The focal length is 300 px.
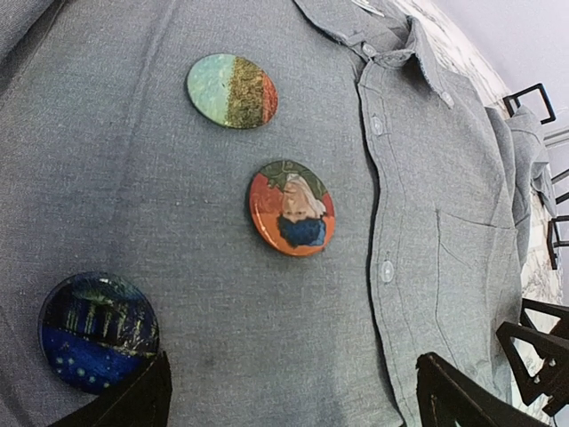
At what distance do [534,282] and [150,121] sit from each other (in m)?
0.483

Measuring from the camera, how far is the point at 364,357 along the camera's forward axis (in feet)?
0.460

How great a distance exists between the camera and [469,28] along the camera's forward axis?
0.368m

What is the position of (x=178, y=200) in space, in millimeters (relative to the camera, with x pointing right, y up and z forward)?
(-43, 7, 109)

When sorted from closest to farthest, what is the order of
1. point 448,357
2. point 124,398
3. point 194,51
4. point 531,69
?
point 124,398 → point 194,51 → point 448,357 → point 531,69

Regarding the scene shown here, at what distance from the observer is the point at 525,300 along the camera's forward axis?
0.826 ft

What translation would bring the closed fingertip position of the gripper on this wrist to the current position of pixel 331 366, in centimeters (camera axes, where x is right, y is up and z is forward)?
(1.8, -1.7, 3.7)

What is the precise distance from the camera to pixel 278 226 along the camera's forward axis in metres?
0.124

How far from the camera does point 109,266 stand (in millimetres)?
92

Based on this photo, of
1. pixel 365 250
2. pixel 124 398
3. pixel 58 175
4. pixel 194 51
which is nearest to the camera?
pixel 124 398

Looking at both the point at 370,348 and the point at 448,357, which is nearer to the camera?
the point at 370,348

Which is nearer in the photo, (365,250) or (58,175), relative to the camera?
(58,175)

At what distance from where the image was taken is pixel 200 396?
0.098 metres

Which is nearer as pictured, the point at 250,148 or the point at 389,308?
the point at 250,148

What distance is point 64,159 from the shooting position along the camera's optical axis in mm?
89

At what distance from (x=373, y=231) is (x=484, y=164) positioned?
145 mm

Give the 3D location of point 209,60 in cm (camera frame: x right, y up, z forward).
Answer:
(-3.8, 7.5, 12.5)

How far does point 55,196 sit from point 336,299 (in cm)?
12.8

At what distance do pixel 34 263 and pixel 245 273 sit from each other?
82 millimetres

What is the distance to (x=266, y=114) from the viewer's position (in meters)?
0.133

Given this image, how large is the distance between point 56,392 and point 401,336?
6.63 inches

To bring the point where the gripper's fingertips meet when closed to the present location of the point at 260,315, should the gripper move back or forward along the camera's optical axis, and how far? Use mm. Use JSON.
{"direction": "forward", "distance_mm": 25}

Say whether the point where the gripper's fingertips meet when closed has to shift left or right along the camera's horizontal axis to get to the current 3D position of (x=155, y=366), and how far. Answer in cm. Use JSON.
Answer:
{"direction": "left", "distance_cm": 4.6}

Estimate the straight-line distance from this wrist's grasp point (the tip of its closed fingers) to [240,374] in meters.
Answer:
0.027

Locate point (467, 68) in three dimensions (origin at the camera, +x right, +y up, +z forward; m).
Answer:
(0.235, 0.199, 0.316)

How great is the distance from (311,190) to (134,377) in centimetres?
10.6

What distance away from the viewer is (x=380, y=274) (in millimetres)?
155
